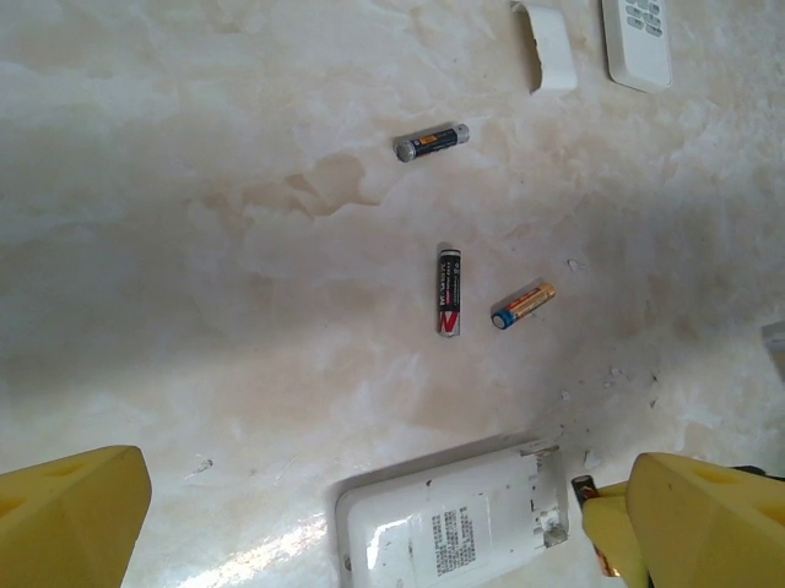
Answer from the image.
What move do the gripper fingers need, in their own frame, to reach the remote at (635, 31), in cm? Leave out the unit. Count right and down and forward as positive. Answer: [16.8, -9.3, 30.4]
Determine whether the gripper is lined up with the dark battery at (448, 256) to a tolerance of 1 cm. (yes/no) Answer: No.
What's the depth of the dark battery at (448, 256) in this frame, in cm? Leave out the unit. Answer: 23.8
